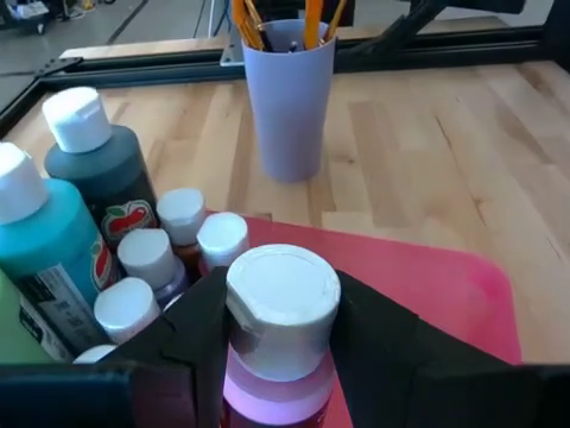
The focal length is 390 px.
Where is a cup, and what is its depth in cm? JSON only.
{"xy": [287, 76], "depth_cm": 29.9}
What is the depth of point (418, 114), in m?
0.441
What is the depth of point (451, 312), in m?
0.237
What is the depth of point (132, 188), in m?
0.204
